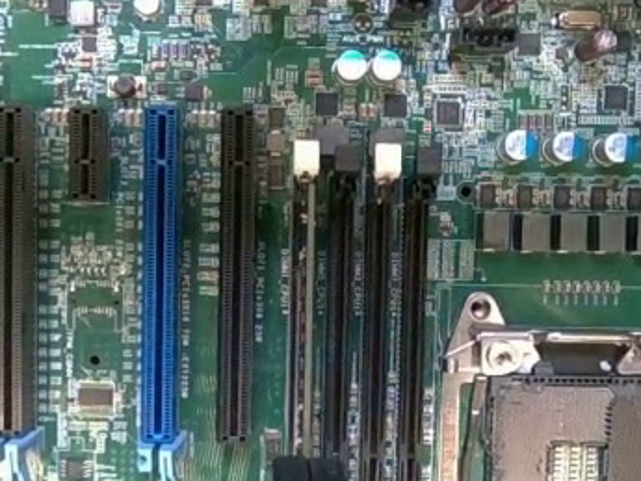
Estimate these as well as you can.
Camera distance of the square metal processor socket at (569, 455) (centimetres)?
20.8
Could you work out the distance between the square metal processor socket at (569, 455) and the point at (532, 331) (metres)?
0.036
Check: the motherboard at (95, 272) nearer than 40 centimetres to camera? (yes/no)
yes
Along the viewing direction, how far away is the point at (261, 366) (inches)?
8.0
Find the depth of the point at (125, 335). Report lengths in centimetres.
20.1
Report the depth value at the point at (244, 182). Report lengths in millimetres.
198
